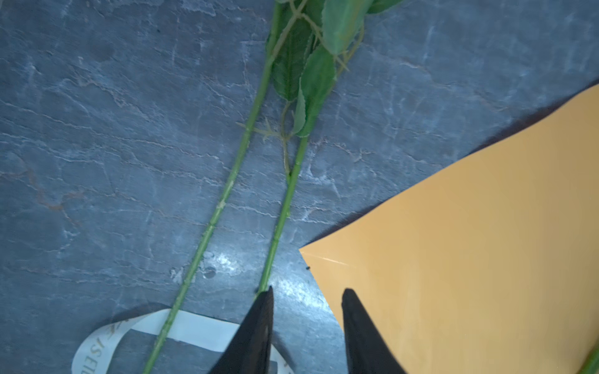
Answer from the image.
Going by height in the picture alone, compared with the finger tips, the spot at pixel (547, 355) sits lower.
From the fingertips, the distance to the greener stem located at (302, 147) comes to 3.7 in.
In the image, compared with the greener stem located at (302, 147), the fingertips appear lower.
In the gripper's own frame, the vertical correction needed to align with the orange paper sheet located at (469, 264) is 2.0 in down.
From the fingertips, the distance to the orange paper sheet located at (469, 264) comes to 6.7 in.
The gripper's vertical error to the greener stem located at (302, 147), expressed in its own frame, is 1.7 in up.
